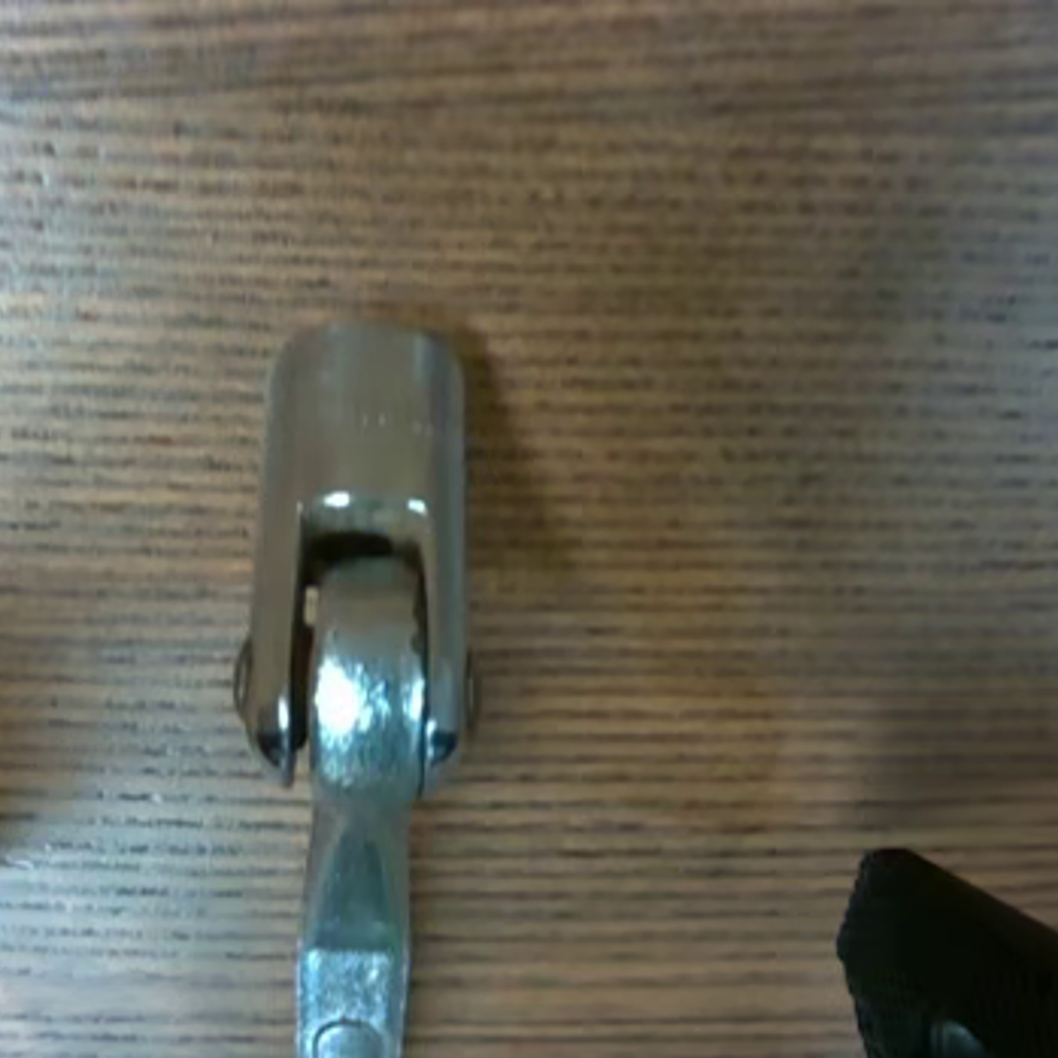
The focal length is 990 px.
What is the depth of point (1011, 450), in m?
0.094
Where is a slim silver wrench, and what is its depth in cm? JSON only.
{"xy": [350, 683], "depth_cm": 6.7}
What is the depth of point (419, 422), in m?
0.077
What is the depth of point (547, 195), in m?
0.085
